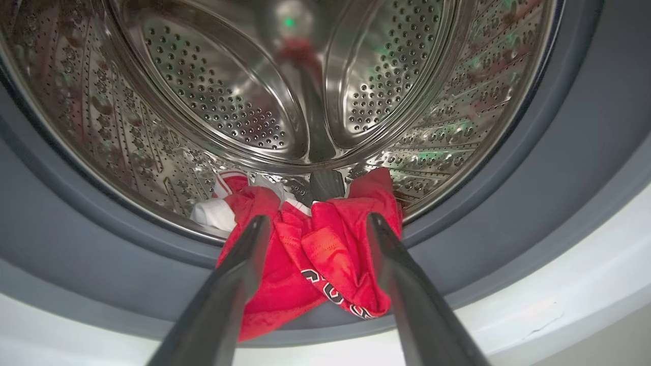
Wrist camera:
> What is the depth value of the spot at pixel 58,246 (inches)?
6.3
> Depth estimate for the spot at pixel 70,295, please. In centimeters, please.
14.8
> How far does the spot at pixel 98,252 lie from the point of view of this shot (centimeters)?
17.8
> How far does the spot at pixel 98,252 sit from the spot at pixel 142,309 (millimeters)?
56
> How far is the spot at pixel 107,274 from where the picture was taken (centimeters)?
17.2
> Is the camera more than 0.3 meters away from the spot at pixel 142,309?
no
